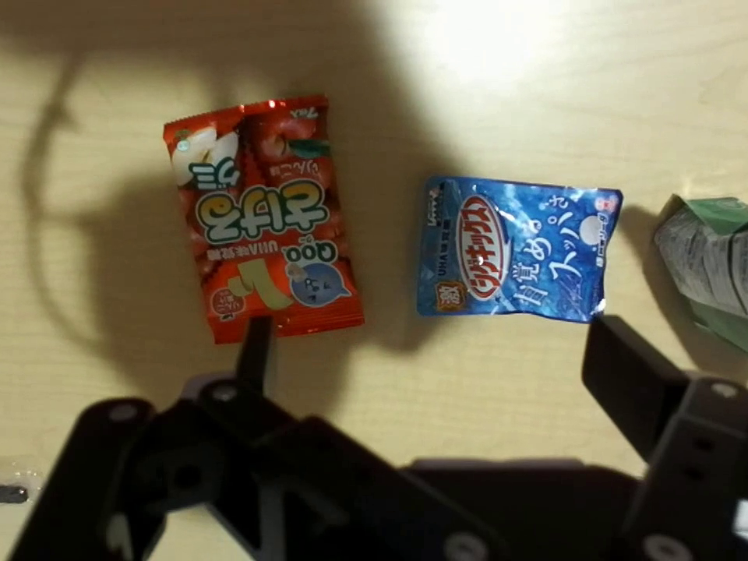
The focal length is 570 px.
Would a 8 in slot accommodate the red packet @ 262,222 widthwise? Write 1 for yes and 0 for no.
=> 1
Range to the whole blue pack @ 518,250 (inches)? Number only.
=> 14.0
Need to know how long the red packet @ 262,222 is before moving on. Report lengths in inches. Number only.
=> 5.7
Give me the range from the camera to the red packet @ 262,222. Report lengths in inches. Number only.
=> 13.6
